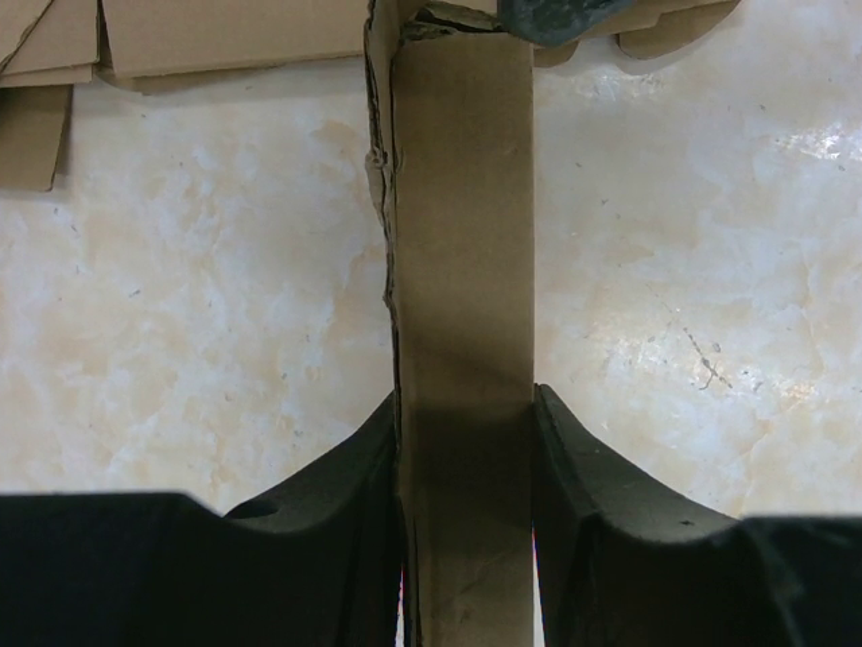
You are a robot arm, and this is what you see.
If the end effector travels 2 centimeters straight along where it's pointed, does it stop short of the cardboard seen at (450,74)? yep
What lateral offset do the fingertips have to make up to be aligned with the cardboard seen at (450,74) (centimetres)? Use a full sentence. The left/right gap between the gripper fingers and the cardboard seen at (450,74) measures 0.5 centimeters left.
